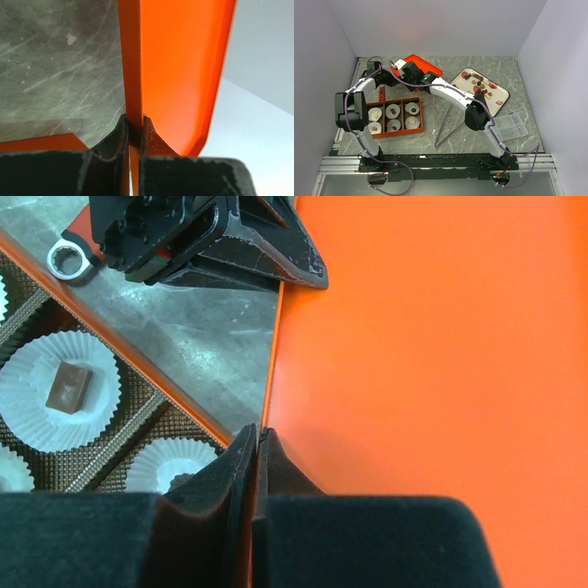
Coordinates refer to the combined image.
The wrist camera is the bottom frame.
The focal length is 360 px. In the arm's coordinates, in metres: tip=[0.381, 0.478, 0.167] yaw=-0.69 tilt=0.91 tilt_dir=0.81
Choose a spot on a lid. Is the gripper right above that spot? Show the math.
Lid: at (442, 375)
Spot straight below the gripper: (251, 418)
Error right in the image ≈ 0.097 m
Error up in the image ≈ 0.027 m
Image right, in the arm's axes = (cos(yaw), sin(yaw)) = (cos(-0.69), sin(-0.69)) = (0.771, -0.637)
Image up, in the arm's axes = (-sin(yaw), cos(yaw)) = (0.637, 0.771)
Move = error right * image right + error up * image up = 0.097 * (0.771, -0.637) + 0.027 * (0.637, 0.771) = (0.092, -0.041) m
Goal = tip + move = (0.381, 0.478) + (0.092, -0.041) = (0.473, 0.437) m
Distance to move = sqrt(0.092^2 + (-0.041)^2) = 0.101 m
Lined up (within 0.02 m)? 0.101 >= 0.02, so no
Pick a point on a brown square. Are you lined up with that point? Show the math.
Brown square: at (69, 388)
Spot straight below the gripper: (251, 418)
Error right in the image ≈ -0.135 m
Error up in the image ≈ 0.024 m
Image right, in the arm's axes = (cos(yaw), sin(yaw)) = (cos(-0.69), sin(-0.69)) = (0.771, -0.637)
Image up, in the arm's axes = (-sin(yaw), cos(yaw)) = (0.637, 0.771)
Move = error right * image right + error up * image up = -0.135 * (0.771, -0.637) + 0.024 * (0.637, 0.771) = (-0.089, 0.104) m
Goal = tip + move = (0.381, 0.478) + (-0.089, 0.104) = (0.292, 0.582) m
Distance to move = sqrt((-0.089)^2 + 0.104^2) = 0.137 m
Lined up (within 0.02 m)? 0.137 >= 0.02, so no
